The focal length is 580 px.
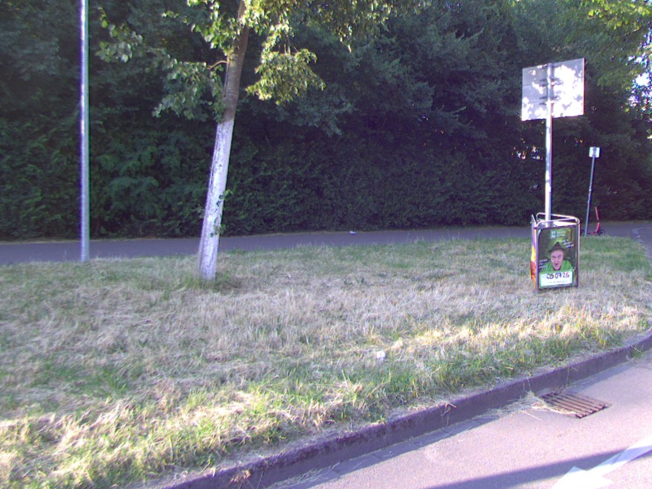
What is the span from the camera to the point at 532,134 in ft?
76.5

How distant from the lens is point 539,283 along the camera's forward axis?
7828mm

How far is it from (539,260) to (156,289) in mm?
4980

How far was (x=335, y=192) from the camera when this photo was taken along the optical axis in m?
18.7

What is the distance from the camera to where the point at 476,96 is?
1894cm

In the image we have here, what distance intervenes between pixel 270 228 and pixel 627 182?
21.1 meters

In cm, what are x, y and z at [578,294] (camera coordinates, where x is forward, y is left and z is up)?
(764, -344, -67)

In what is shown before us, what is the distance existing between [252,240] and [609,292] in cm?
956

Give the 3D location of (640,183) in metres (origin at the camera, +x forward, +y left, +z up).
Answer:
(30.59, -17.58, 3.24)

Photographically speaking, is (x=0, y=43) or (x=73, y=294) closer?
(x=73, y=294)

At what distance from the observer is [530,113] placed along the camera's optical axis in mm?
8245

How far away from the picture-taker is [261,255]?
36.0ft

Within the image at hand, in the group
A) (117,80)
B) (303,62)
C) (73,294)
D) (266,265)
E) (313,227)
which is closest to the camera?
(303,62)

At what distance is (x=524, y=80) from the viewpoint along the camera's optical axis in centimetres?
830

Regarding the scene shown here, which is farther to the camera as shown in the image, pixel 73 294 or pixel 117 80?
pixel 117 80

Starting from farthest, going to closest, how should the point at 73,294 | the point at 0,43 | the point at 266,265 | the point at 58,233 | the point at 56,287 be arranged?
the point at 58,233 → the point at 0,43 → the point at 266,265 → the point at 56,287 → the point at 73,294

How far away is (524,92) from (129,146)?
412 inches

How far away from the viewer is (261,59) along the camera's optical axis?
5700 millimetres

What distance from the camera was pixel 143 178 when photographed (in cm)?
1496

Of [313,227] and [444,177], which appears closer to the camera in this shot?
[313,227]

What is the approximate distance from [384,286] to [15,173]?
9.78m

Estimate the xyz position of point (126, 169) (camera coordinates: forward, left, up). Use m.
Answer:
(14.86, 4.77, 1.75)

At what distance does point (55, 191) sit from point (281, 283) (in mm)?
8565
